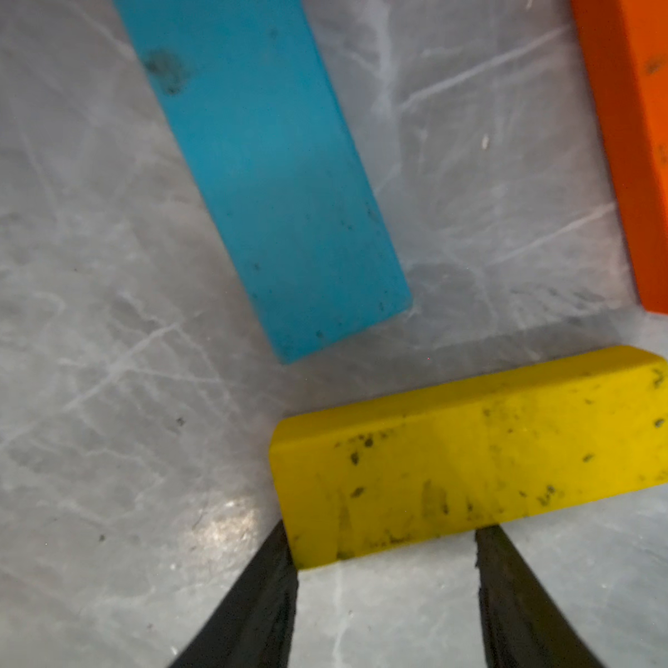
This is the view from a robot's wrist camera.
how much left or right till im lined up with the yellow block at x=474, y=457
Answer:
0.7 inches to the right, more or less.
